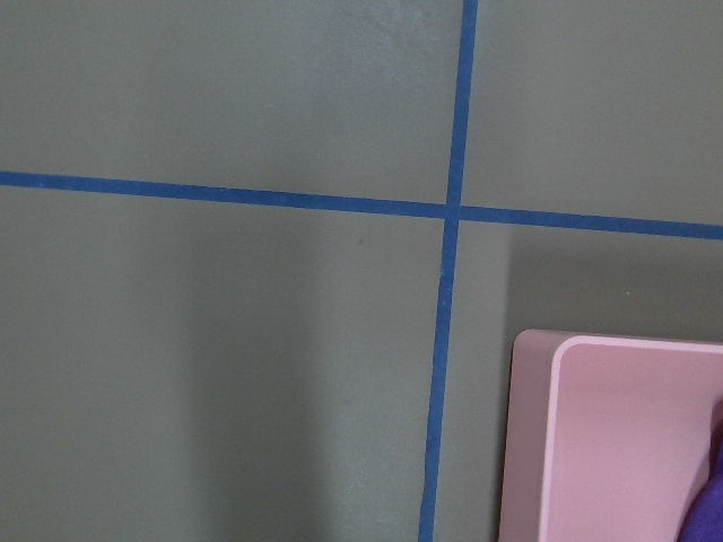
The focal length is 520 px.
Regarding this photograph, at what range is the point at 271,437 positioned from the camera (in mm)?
371

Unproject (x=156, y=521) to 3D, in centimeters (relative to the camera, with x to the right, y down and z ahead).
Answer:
(-14.8, 18.0, 37.3)

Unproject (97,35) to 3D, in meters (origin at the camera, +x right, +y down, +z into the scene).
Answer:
(-0.187, -0.165, 0.367)

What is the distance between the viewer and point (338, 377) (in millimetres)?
370

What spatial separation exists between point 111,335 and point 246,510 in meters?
0.158

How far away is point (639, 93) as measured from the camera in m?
0.366

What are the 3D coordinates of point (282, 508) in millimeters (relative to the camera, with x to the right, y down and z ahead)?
(-57, 171, 372)

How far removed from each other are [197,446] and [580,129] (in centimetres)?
35.1

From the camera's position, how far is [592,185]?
367 mm

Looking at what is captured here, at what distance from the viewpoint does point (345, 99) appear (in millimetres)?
367

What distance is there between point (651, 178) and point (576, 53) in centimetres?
10.2

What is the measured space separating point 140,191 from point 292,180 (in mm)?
107

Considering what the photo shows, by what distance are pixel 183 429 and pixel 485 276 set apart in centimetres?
24.0

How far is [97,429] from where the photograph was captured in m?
0.372

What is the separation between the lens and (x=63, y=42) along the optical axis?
367 mm

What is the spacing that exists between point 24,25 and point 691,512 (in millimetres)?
579

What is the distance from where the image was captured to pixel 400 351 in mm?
370

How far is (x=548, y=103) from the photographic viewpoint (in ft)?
1.201
